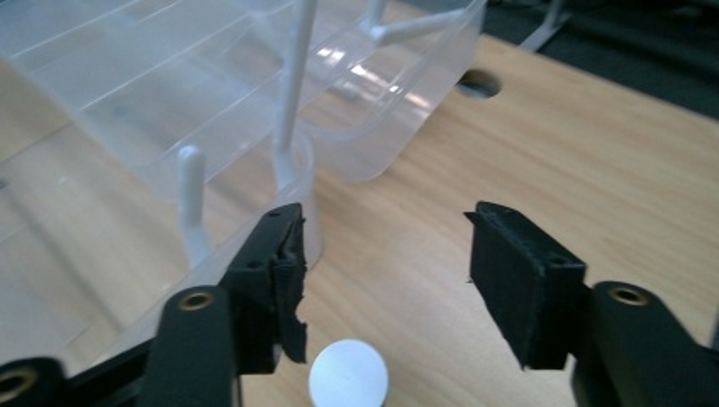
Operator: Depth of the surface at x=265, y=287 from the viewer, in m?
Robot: 0.07
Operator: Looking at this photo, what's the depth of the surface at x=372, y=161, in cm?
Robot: 29
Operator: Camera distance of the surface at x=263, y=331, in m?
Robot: 0.07
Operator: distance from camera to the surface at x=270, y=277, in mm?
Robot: 72
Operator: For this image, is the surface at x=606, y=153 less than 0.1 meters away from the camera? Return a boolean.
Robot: false
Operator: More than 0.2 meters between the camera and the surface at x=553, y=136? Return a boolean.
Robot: true
